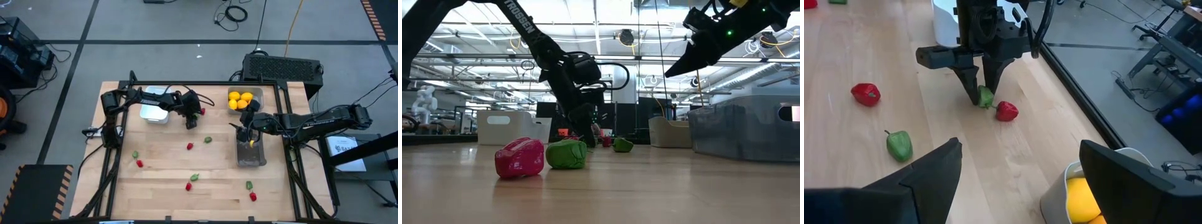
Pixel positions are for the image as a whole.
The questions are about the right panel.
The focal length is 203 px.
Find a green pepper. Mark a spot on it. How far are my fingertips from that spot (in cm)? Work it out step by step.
Where the fingertips would meet: at (1024, 147), depth ≈ 10.9 cm
Green pepper: at (985, 96), depth ≈ 33.5 cm
Forward = object depth - fingertip depth = 33.5 - 10.9 = 22.6 cm
Right of the fingertips ≈ -4.2 cm
Down from the fingertips ≈ -4.5 cm
Total distance = √(forward² + right² + down²) = √(22.6² + (-4.2)² + (-4.5)²) = 23.4 cm
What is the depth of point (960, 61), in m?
0.274
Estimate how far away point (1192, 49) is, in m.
1.939
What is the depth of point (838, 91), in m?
0.286
